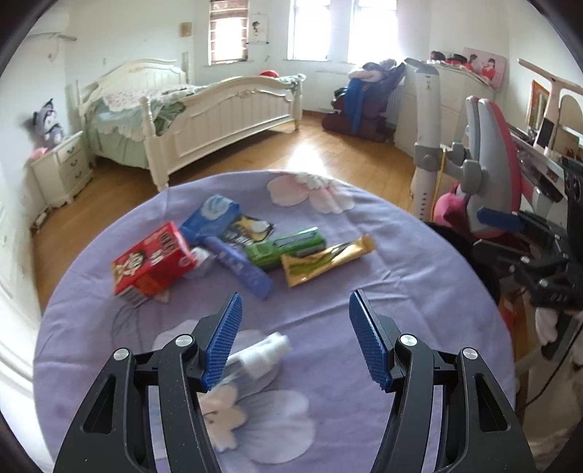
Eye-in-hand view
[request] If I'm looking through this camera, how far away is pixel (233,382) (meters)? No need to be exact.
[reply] Close to 0.14 metres.
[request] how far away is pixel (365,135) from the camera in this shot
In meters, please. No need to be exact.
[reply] It's about 2.25 metres away.
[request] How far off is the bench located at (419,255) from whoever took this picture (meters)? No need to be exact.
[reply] I'd estimate 0.24 metres.
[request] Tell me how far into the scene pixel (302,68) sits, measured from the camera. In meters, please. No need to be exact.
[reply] The camera is 2.68 metres from pixel (302,68).
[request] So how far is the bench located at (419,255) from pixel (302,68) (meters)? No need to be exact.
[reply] It comes to 3.63 metres.
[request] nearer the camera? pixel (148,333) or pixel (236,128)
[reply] That would be pixel (148,333).
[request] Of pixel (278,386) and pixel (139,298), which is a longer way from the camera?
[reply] Pixel (139,298) is further away.
